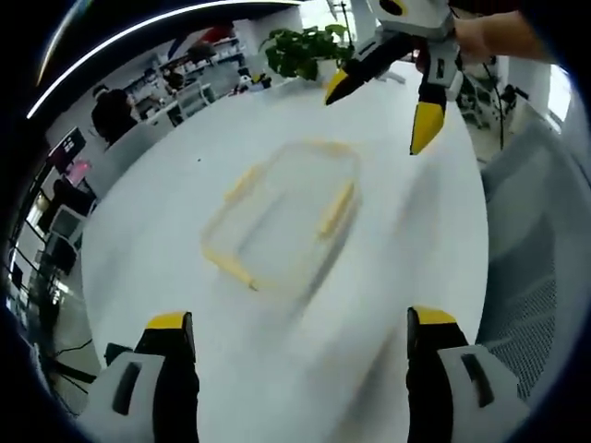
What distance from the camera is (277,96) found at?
2.106 feet

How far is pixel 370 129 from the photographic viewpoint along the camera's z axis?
1.194ft

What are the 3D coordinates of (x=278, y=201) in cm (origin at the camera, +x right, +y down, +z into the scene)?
(-3.2, -2.9, 27.9)

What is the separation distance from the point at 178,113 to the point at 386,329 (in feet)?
10.07

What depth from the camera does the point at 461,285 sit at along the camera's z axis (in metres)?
0.15

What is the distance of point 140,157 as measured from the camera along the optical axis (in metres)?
0.67

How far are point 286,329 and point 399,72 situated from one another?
117.1 cm

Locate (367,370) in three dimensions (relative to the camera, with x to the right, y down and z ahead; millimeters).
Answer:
(60, 134, 132)

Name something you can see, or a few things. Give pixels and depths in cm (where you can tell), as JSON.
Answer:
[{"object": "potted plant", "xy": [300, 46]}, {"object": "clear plastic food container", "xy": [283, 217]}, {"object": "round white table", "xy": [166, 213], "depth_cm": 32.6}]

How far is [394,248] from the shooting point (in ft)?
0.66

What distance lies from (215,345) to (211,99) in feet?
10.35

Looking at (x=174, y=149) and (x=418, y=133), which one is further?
(x=174, y=149)

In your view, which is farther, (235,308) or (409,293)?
(235,308)

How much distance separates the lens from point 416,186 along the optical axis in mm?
248

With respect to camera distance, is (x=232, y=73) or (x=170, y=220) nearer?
(x=170, y=220)

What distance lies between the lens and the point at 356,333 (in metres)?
0.16

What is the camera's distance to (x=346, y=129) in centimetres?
37.6

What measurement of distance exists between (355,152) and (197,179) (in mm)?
323
